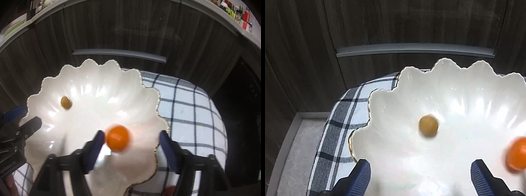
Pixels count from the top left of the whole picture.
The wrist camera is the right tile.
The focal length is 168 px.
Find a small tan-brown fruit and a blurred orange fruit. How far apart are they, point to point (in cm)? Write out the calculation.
Small tan-brown fruit: pixel (428, 125), depth ≈ 22.0 cm
Blurred orange fruit: pixel (521, 153), depth ≈ 17.9 cm
Gap in the image plane ≈ 11.9 cm
Depth gap = 22.0 - 17.9 = 4.1 cm
Total distance = √(gap in the image plane² + depth gap²) = √(11.9² + 4.1²) = 12.6 cm
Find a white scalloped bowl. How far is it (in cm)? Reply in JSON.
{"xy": [477, 85], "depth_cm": 25.0}
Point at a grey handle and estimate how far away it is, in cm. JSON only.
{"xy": [414, 51], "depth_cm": 53.7}
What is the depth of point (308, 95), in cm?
68.3
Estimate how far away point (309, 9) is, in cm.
37.7
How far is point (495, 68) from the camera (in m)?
0.59
